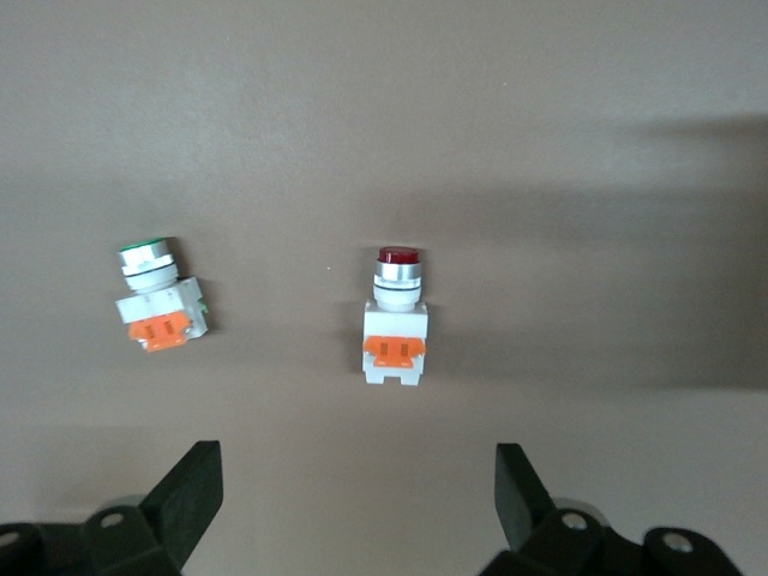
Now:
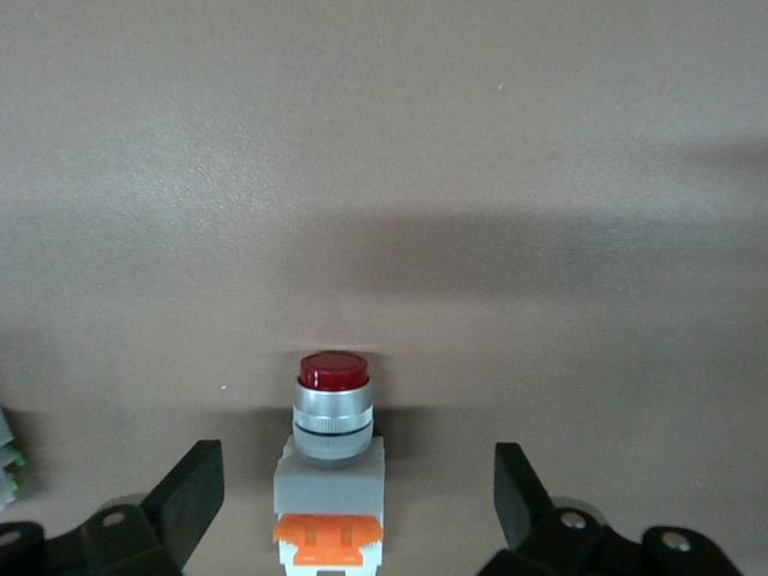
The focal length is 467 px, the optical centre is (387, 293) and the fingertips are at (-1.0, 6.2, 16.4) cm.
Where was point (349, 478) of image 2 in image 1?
[407, 315]
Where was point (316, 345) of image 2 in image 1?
[386, 243]
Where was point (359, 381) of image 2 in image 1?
[414, 260]
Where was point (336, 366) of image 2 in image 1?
[401, 251]
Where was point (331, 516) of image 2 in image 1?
[396, 337]
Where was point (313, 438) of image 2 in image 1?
[386, 291]
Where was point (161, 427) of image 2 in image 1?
[289, 291]
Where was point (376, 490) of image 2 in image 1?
[422, 322]
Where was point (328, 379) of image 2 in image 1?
[396, 257]
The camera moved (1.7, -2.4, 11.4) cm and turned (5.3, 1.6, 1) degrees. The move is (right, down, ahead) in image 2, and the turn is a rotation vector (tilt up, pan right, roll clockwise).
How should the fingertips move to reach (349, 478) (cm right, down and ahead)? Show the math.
In image 1: (407, 315)
Lens distortion: small
With the camera's turn undone = (407, 315) rotated by (-5.3, -1.6, -1) degrees = (395, 358)
Shift in y = 358 - 478 = -120 px
Pixels from centre = 358 - 293 = 65 px
Depth = (focal length × move down - pixels from centre × move ahead) / shift = (467 × (-2.4) - 65 × 11.4) / (-120) = (-1120.8 - 741) / (-120) = -1861.8 / (-120) = 15.5 cm
Right of the camera = (x - centre x) × depth / focal length = (349 - 387) × 15.5 / 467 = -1.3 cm
Down from the camera = (y - centre y) × depth / focal length = (478 - 293) × 15.5 / 467 = 6.1 cm
Offset = (right, down, depth) - fingertips = (-1.3, 6.1, 15.5) - (-1.0, 6.2, 16.4) = (-0.3, -0.1, -0.9) cm
If I closed now, would that point be between the fingertips? yes
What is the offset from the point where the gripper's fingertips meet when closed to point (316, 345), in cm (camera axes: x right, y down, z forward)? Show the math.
In image 1: (386, 243)
Lens distortion: small
With the camera's turn undone = (386, 243) rotated by (-5.3, -1.6, -1) degrees = (372, 287)
Shift in y = 287 - 345 = -58 px
Pixels from centre = 287 - 293 = -6 px
Depth = (focal length × move down - pixels from centre × move ahead) / shift = (467 × (-2.4) - (-6) × 11.4) / (-58) = (-1120.8 - (-68.4)) / (-58) = -1052.4 / (-58) = 18.1 cm
Right of the camera = (x - centre x) × depth / focal length = (316 - 387) × 18.1 / 467 = -2.8 cm
Down from the camera = (y - centre y) × depth / focal length = (345 - 293) × 18.1 / 467 = 2.0 cm
Offset = (right, down, depth) - fingertips = (-2.8, 2.0, 18.1) - (-1.0, 6.2, 16.4) = (-1.8, -4.2, 1.7) cm
If I closed now, would that point be between the fingertips? no
